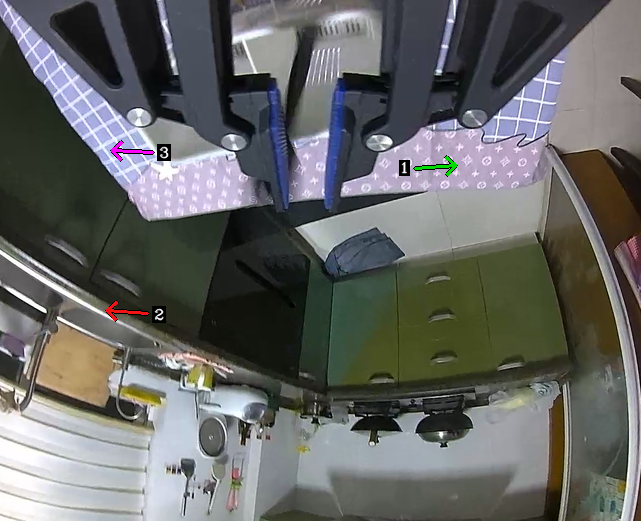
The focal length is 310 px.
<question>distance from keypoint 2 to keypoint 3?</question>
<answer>51.5cm</answer>
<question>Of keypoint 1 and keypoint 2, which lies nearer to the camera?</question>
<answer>keypoint 1</answer>
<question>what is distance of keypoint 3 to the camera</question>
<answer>34.1cm</answer>
